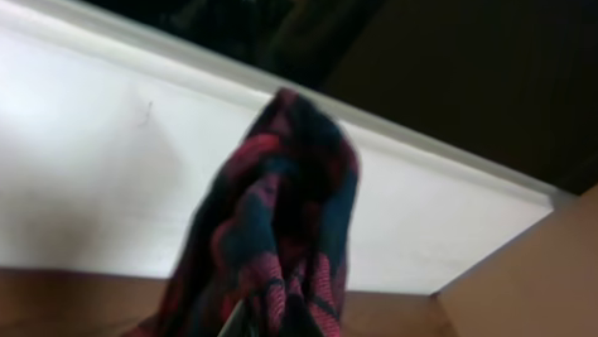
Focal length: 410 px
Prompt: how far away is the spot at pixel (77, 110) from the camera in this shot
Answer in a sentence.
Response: It's roughly 39.6 centimetres from the lens.

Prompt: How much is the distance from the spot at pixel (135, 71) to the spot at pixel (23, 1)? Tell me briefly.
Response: Somewhere around 10.7 centimetres.

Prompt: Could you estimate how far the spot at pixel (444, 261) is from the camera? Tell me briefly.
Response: 97.1 centimetres from the camera.

